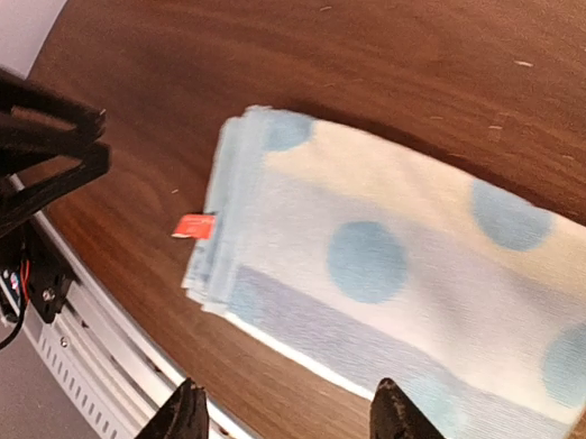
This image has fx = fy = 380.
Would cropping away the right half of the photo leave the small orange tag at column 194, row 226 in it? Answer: Yes.
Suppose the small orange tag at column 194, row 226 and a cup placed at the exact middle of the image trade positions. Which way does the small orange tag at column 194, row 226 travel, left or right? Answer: Right.
